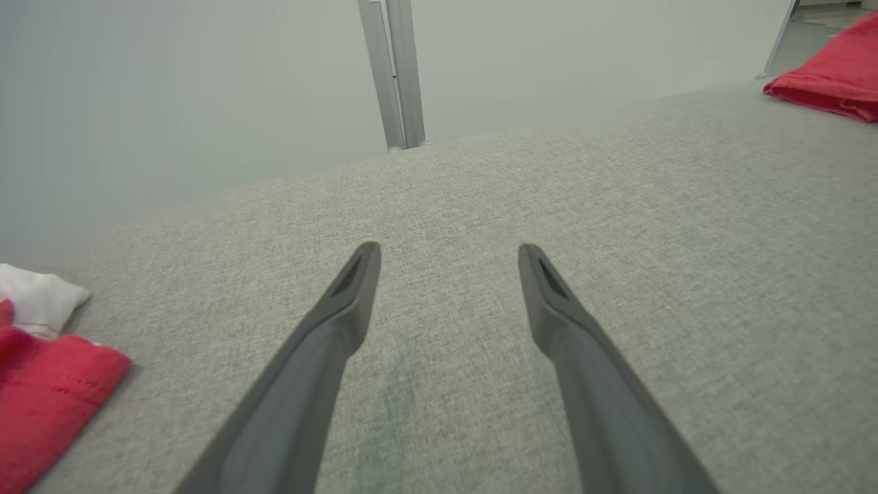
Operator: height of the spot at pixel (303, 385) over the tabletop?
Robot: 5.0 cm
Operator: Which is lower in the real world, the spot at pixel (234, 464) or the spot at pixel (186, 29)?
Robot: the spot at pixel (234, 464)
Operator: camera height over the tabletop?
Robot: 10.9 cm
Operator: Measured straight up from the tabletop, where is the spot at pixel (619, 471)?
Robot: 4.7 cm
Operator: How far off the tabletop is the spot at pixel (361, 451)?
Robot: 0.0 cm
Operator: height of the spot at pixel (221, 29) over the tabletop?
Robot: 8.7 cm
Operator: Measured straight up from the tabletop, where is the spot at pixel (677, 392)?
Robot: 0.0 cm
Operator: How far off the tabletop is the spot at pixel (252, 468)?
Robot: 5.4 cm
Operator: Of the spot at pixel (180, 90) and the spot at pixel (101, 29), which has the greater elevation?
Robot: the spot at pixel (101, 29)
